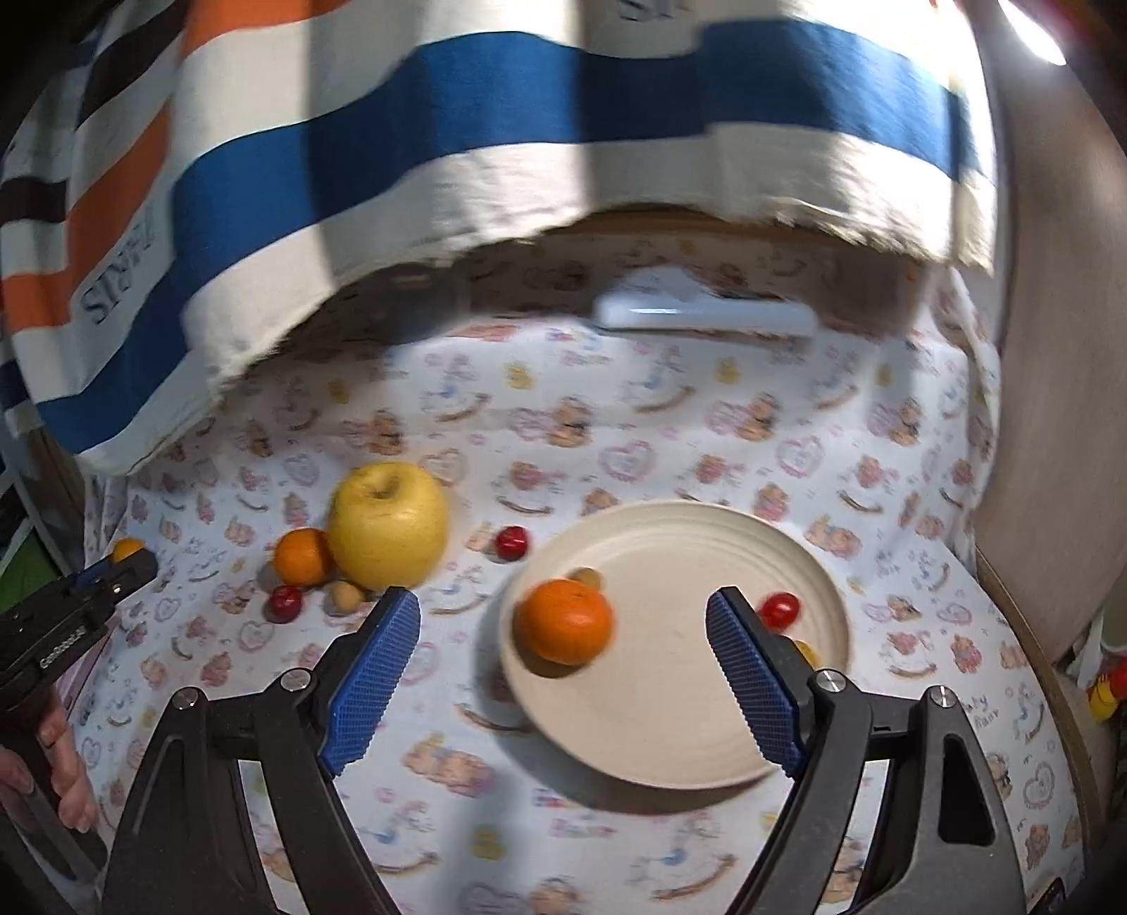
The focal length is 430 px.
<question>With the camera looking straight north, which compass direction, west or east, leads from the red cherry tomato at x=780, y=608 toward the mandarin at x=565, y=621?
(A) west
(B) east</question>
<answer>A</answer>
<question>Which object has less sideways clearance from the picture's left border, the red cherry tomato at x=780, y=608 or the mandarin at x=565, y=621?
(A) the red cherry tomato
(B) the mandarin</question>
<answer>B</answer>
